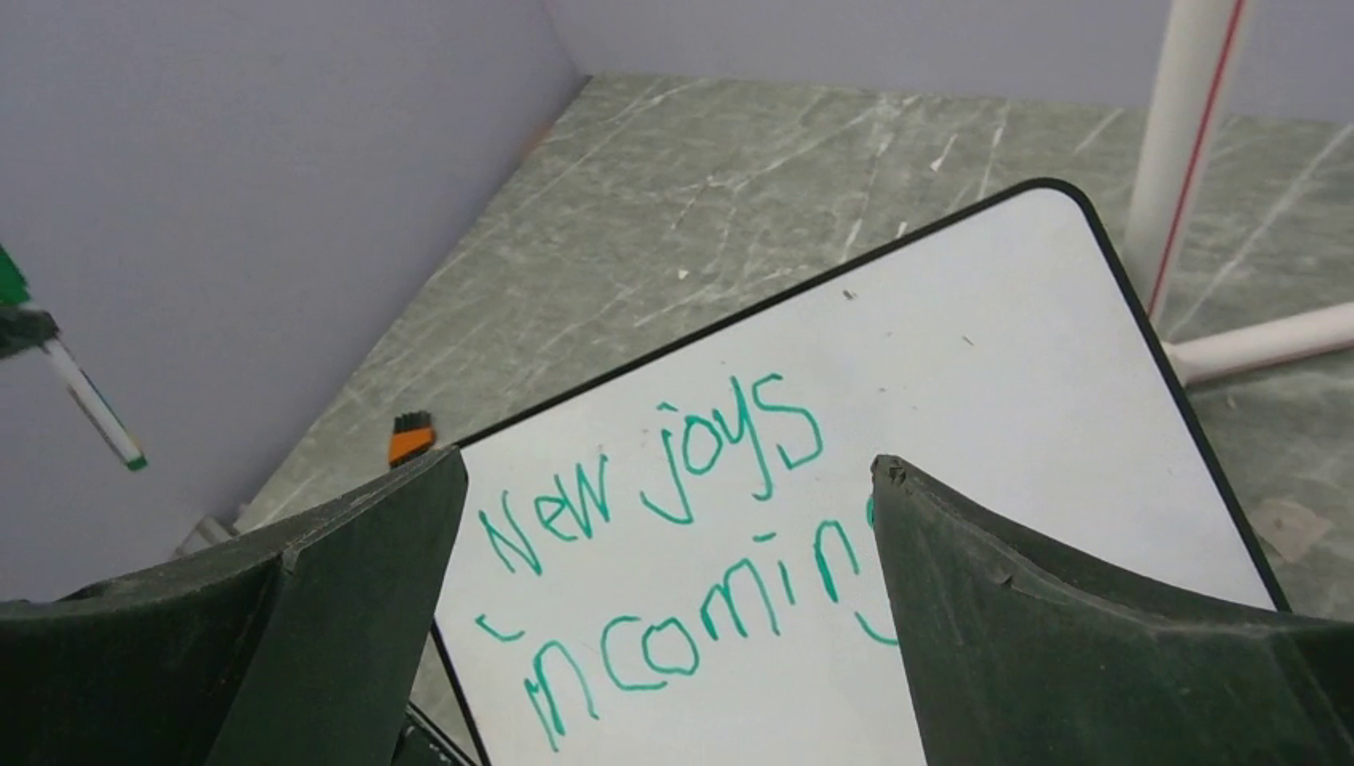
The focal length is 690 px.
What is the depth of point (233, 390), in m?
0.722
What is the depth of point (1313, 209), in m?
0.482
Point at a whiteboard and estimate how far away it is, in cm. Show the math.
Position in the image: (665, 626)
Opposite edges: (469, 704), (1174, 384)
Apparent size = √((1174 - 469)² + (704 - 384)²) = 774 px
Real size ≈ 41.2 cm
Depth = focal length · real size / apparent size = 690 · 41.2 / 774 = 36.7 cm
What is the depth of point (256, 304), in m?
0.714
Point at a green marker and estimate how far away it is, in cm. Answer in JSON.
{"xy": [82, 390], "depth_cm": 35.0}
